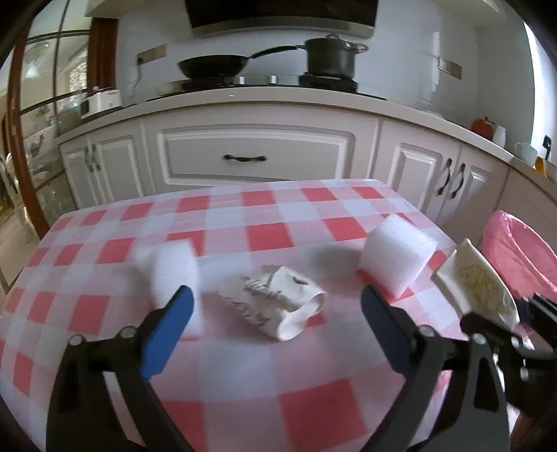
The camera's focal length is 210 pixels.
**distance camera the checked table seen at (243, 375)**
5.4 inches.

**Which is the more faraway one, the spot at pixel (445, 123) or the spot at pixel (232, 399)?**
The spot at pixel (445, 123).

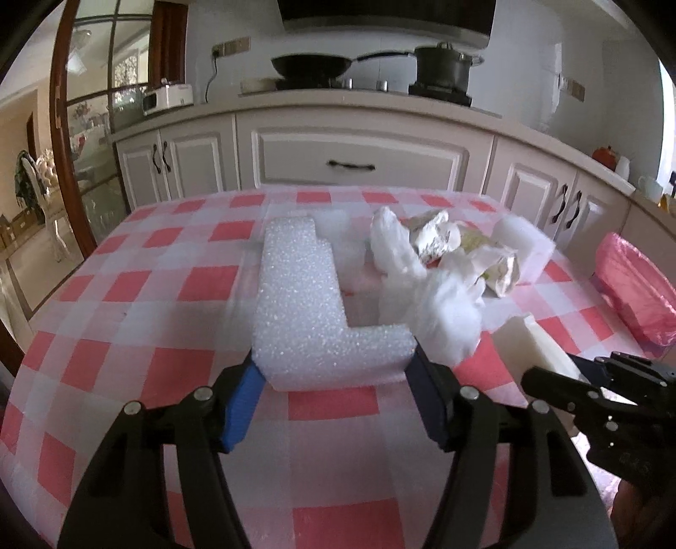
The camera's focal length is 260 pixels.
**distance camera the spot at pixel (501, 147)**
20.0 inches.

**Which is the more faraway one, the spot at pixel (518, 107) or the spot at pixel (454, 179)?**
The spot at pixel (518, 107).

